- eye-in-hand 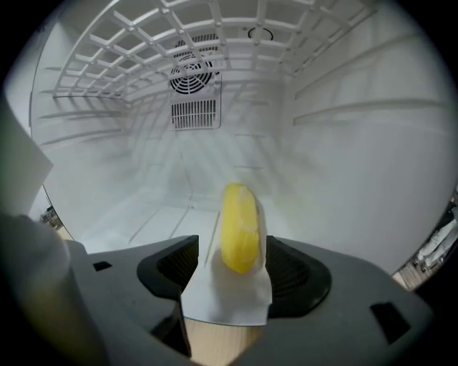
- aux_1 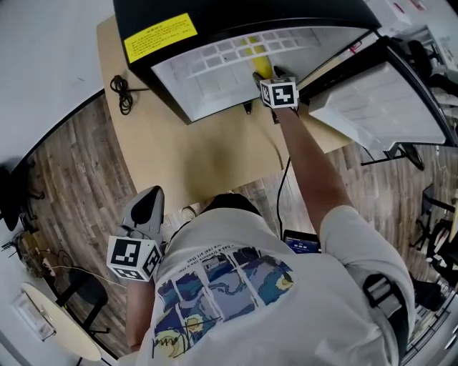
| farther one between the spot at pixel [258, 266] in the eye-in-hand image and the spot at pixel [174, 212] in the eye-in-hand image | The spot at pixel [174, 212] in the eye-in-hand image |
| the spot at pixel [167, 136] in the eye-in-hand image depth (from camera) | 0.190 metres |
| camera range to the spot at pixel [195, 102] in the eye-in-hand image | 0.160 metres |
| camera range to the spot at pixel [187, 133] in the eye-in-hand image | 0.186 metres |
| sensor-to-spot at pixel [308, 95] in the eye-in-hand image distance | 0.093 metres |
